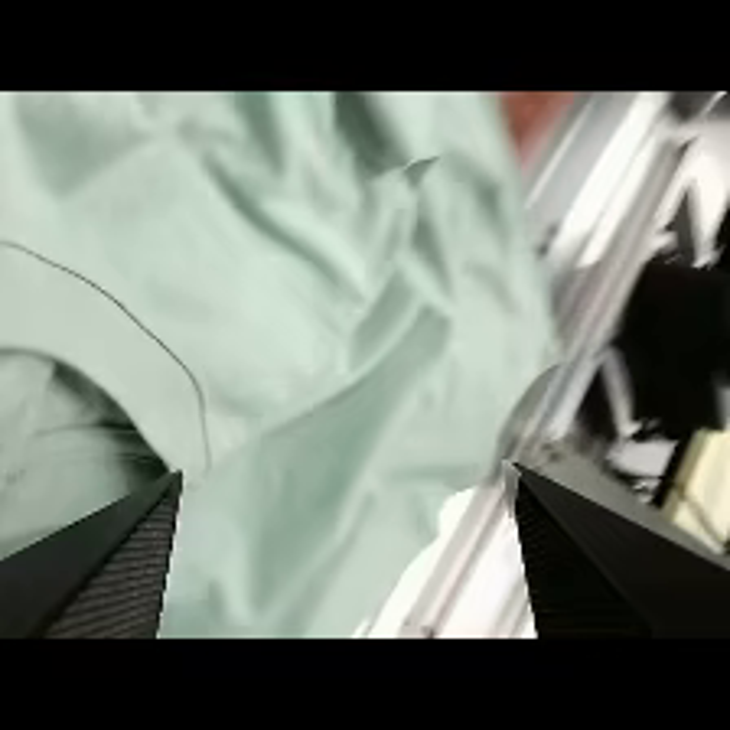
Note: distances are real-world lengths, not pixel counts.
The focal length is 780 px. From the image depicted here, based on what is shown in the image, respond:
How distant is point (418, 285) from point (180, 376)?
0.152 metres

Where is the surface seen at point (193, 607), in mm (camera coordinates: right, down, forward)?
(-59, 93, 315)

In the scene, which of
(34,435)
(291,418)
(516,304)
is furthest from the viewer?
(516,304)

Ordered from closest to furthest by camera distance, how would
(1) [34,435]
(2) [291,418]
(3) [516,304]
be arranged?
(1) [34,435]
(2) [291,418]
(3) [516,304]

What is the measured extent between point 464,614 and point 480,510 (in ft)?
0.218

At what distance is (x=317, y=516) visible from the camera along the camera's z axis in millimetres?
365

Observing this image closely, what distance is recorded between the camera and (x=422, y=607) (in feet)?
1.547

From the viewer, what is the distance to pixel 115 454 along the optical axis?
271 millimetres

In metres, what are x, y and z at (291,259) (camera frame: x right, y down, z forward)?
(-0.020, -0.048, 0.317)

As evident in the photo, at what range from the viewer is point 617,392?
1.988ft

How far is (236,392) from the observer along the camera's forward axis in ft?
0.996

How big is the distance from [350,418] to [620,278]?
323 millimetres

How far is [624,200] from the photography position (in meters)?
0.597

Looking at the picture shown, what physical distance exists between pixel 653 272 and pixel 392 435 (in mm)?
318

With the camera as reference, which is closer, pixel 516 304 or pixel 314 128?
pixel 314 128

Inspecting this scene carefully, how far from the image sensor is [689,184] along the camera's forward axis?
2.202ft

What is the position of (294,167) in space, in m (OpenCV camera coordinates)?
(-0.017, -0.081, 0.303)

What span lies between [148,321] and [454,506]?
0.883 feet

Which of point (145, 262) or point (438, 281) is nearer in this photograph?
point (145, 262)

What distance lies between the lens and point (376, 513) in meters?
0.404

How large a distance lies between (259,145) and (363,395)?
135 mm

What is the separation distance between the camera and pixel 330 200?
32.7 centimetres

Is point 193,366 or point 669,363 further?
point 669,363
